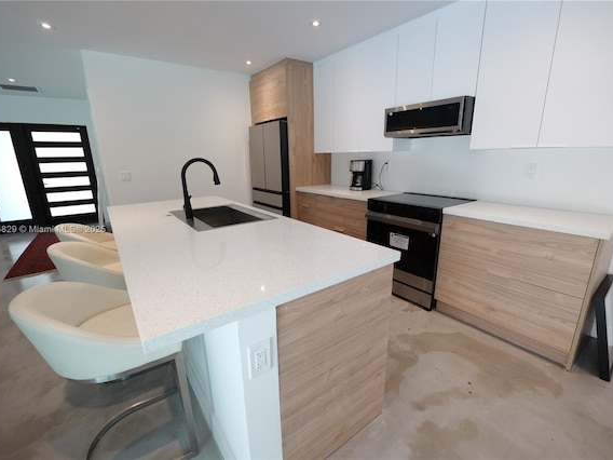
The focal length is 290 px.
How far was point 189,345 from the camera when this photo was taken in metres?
1.64

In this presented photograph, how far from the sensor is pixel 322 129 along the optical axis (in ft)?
12.0

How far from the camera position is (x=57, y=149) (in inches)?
231

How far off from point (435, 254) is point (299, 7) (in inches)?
89.1

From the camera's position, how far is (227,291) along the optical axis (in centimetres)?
92

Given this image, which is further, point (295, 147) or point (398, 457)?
point (295, 147)

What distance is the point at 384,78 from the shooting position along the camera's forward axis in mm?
2800

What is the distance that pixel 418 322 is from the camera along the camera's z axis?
7.65ft

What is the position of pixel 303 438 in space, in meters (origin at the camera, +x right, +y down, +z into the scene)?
(-0.01, 0.84, 1.15)

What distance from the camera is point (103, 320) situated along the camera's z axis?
1368 mm

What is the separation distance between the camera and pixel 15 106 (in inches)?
208

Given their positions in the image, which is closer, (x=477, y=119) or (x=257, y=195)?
(x=477, y=119)

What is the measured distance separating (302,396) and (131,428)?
1043 mm

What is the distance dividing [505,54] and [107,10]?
10.0 feet

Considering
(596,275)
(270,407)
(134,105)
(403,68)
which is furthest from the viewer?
(134,105)

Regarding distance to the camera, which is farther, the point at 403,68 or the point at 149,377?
the point at 403,68

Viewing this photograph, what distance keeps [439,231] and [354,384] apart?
1.46 meters

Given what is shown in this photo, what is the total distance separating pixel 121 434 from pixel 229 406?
808 mm

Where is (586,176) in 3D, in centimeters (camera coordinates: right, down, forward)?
(194, -37, 193)

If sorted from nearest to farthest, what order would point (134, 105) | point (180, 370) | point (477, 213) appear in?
point (180, 370)
point (477, 213)
point (134, 105)

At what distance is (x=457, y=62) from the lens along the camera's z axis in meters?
2.24

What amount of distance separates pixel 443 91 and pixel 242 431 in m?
2.68

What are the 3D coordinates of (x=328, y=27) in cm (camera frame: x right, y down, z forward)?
(21, -186, 262)
